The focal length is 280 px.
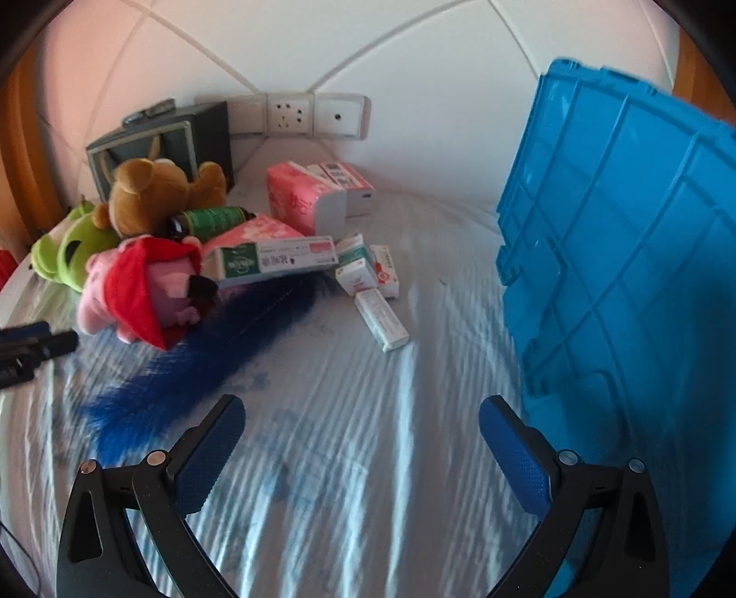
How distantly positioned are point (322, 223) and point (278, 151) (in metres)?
0.237

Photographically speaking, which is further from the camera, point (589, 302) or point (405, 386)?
point (405, 386)

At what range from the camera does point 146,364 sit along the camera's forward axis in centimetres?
22.7

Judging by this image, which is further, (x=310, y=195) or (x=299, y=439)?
(x=310, y=195)

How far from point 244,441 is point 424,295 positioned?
0.245 m

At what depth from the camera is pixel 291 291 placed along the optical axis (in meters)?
0.296

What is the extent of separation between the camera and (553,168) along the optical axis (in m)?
0.160

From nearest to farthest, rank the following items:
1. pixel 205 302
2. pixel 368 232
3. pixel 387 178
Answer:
1. pixel 205 302
2. pixel 368 232
3. pixel 387 178

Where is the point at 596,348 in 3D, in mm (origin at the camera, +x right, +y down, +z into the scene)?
(126, 19, 114)

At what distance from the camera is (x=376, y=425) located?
22.6cm

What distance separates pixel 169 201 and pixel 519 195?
36.1 cm

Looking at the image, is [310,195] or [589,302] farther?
[310,195]

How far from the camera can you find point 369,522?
0.173 meters

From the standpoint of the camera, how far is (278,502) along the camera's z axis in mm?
175

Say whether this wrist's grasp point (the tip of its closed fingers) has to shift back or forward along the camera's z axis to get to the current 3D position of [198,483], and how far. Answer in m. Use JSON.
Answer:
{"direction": "back", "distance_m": 0.064}

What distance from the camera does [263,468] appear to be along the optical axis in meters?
0.191

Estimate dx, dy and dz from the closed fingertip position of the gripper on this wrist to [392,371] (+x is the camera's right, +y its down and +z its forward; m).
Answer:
(0.026, 0.017, 0.131)

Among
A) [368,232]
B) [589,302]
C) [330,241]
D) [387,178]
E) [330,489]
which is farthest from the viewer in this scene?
[387,178]

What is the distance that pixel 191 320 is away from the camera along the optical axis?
240 millimetres

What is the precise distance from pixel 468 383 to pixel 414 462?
97mm

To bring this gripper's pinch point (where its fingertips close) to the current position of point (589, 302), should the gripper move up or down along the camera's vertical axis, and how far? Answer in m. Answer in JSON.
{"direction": "up", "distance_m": 0.043}

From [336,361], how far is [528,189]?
0.780 ft

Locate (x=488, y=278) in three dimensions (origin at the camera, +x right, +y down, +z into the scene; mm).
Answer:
(170, -47, 359)

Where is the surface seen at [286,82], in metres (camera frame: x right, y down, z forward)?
(-0.124, -0.372, 0.333)

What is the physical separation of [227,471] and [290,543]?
76mm

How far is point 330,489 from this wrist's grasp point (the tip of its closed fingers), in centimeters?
11.8

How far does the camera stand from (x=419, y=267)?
1.164 ft
